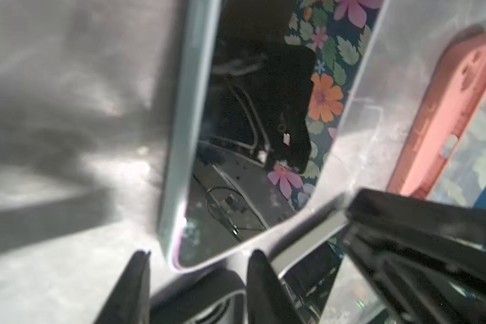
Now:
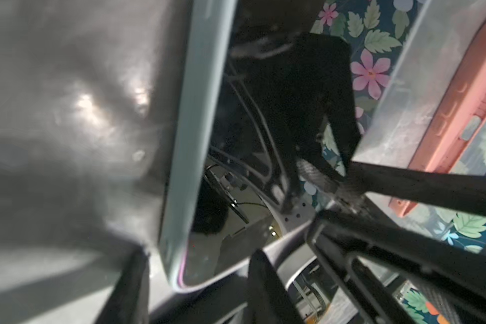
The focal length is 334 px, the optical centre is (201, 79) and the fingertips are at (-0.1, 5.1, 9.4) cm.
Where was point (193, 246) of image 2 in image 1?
[186, 228]
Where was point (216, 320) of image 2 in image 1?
[207, 304]
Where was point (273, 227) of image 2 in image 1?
[256, 220]
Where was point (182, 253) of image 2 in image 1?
[176, 234]
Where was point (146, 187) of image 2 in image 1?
[148, 178]
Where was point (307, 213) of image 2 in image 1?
[286, 212]
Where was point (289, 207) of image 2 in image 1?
[268, 204]
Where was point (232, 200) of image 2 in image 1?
[218, 197]
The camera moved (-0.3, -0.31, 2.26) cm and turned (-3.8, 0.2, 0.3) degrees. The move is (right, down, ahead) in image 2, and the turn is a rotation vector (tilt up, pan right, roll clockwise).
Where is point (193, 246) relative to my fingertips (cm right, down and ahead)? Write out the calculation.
Match in image 1: (186, 228)
Lens distortion: small
Corrected for the turn = (186, 228) rotated by (3.8, -0.2, -0.3) degrees = (186, 202)
Parallax in y = 202 - 246 = -44 px
Pixels from centre = 202 - 79 = 123 px
Depth = (focal length * move down - pixels from centre * move ahead) / parallax = (334 * (-0.31) - 123 * 2.26) / (-44) = (-103.54 - 277.98) / (-44) = -381.52 / (-44) = 8.7 cm
Right of the camera ≈ -0.2 cm
Down from the camera ≈ 4.1 cm
From the fingertips = (right, down, depth) - fingertips = (-0.2, 4.1, 8.7) - (-0.1, 5.1, 9.4) = (-0.1, -1.0, -0.7) cm
Would closing now pinch that exact spot? maybe
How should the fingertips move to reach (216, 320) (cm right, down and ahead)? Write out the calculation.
Match in image 1: (207, 304)
Lens distortion: small
Corrected for the turn = (207, 304) rotated by (3.8, -0.2, -0.3) degrees = (207, 273)
Parallax in y = 273 - 320 = -47 px
Pixels from centre = 273 - 79 = 194 px
Depth = (focal length * move down - pixels from centre * move ahead) / parallax = (334 * (-0.31) - 194 * 2.26) / (-47) = (-103.54 - 438.44) / (-47) = -541.98 / (-47) = 11.5 cm
Right of the camera ≈ 0.5 cm
Down from the camera ≈ 7.8 cm
From the fingertips = (right, down, depth) - fingertips = (0.5, 7.8, 11.5) - (-0.1, 5.1, 9.4) = (0.6, 2.7, 2.1) cm
Would closing now pinch that exact spot? no
